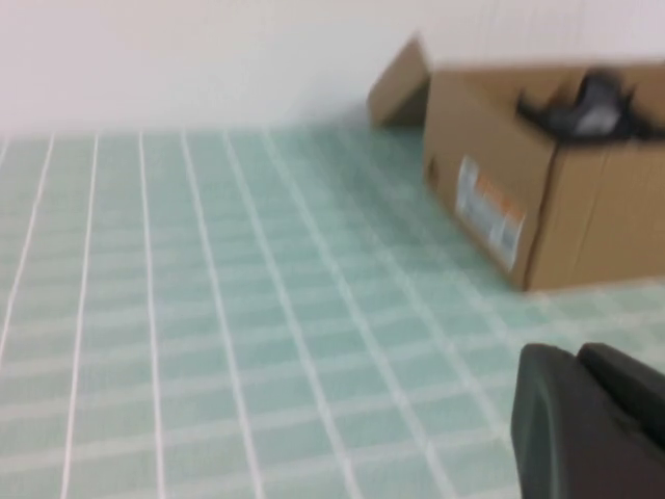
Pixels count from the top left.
Query: Is the white-and-orange label at 488,211 nearer to the camera than the spot at pixel 84,123, or the other way round? Answer in a sentence.
Result: In the comparison between the spot at pixel 84,123 and the white-and-orange label at 488,211, the closer to the camera is the white-and-orange label at 488,211.
Query: How far away from the viewer does the spot at pixel 445,261 sit (mm)? Roughly is fine. Answer in a sentence.
Result: From the lens, the spot at pixel 445,261 is about 519 mm away.
Query: What's the depth of the spot at pixel 486,342 in this frame (mm)? Roughly is fine. Answer in a sentence.
Result: Relative to the camera, the spot at pixel 486,342 sits at a depth of 430 mm.
Query: Find the distance between the white-and-orange label at 488,211 and the spot at pixel 84,123. Measure in mm. Roughly is fine. Answer in a sentence.
Result: Between the white-and-orange label at 488,211 and the spot at pixel 84,123, the distance is 486 mm.
Query: Which has the larger depth value, the spot at pixel 19,270 or the spot at pixel 196,194? Answer in a sentence.
Result: Looking at the spot at pixel 19,270 and the spot at pixel 196,194, the one further back is the spot at pixel 196,194.
Query: Let me know the depth of the spot at pixel 447,166. Measure in mm. Roughly is fine. Answer in a sentence.
Result: From the lens, the spot at pixel 447,166 is about 571 mm away.
